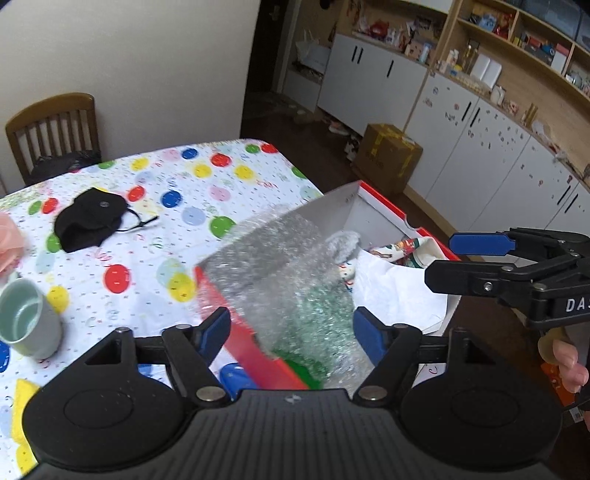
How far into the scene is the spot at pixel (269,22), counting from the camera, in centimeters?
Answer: 211.9
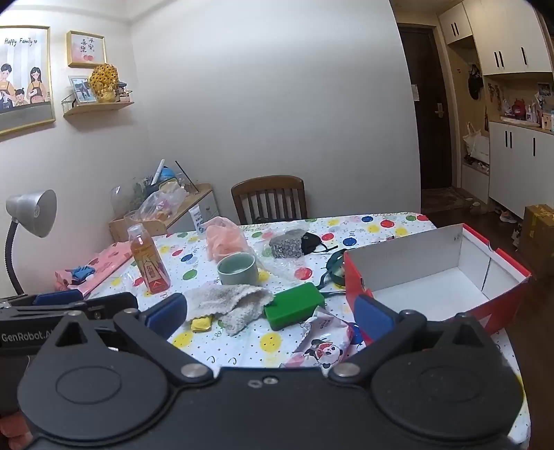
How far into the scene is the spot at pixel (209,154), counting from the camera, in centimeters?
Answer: 144.4
